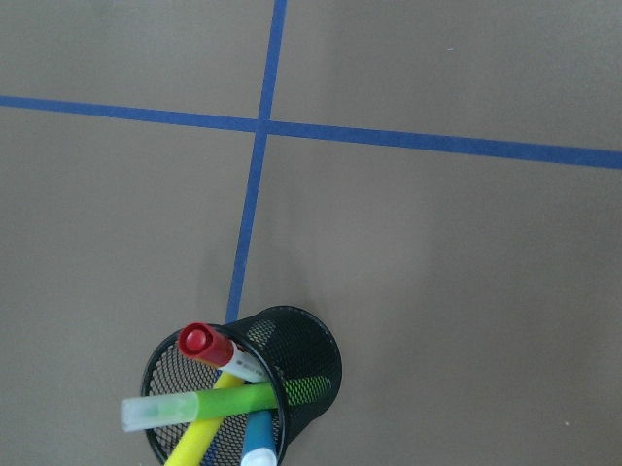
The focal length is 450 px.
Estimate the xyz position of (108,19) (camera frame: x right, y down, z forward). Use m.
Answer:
(-0.177, -0.185, 0.390)

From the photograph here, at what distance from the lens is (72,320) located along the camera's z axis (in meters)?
0.398

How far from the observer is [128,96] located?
37.9cm

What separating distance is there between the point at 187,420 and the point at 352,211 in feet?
0.538

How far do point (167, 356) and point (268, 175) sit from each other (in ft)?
0.478

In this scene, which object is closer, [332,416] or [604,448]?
[604,448]

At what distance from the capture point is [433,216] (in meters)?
0.285

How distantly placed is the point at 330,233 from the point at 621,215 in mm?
171

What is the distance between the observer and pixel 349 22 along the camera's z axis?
308 mm

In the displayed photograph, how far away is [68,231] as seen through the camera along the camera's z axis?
402 millimetres

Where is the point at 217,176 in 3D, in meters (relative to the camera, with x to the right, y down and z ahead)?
(-0.072, -0.043, 0.345)

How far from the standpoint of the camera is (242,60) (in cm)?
33.9

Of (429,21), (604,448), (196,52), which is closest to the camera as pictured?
(604,448)

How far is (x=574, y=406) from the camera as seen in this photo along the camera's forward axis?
0.254m

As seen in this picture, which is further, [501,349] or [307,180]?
[307,180]

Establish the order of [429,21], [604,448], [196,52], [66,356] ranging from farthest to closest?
[66,356] → [196,52] → [429,21] → [604,448]

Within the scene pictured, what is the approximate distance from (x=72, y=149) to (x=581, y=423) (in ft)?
1.433

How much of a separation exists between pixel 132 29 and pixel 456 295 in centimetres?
33.6

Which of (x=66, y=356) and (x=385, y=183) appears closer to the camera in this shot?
(x=385, y=183)

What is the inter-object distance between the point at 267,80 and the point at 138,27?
13.7 centimetres

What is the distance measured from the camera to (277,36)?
32.9cm

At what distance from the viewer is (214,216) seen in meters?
0.345

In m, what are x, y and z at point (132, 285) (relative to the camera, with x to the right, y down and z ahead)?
(-0.149, 0.045, 0.374)
